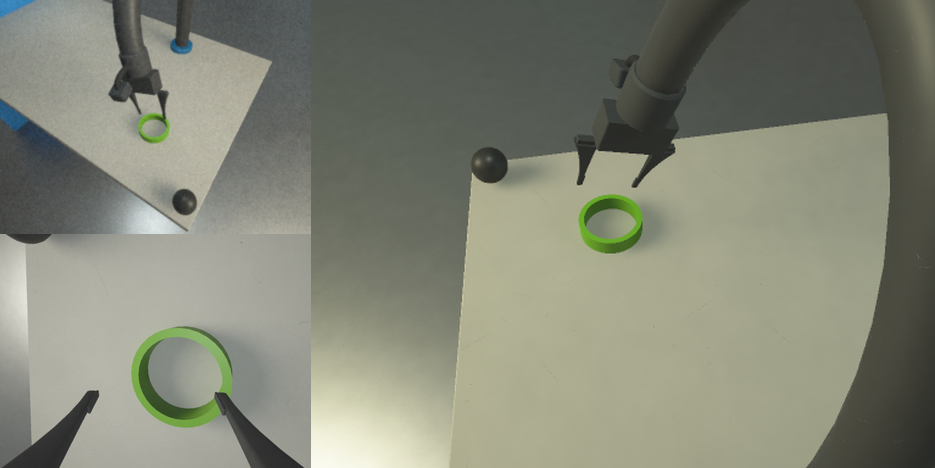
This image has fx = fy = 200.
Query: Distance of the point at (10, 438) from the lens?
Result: 133.3 centimeters
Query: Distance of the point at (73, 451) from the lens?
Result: 27.7 centimeters
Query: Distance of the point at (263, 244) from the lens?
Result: 16.2 centimeters
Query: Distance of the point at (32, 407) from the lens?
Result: 29.0 centimeters
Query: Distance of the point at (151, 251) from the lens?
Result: 19.3 centimeters
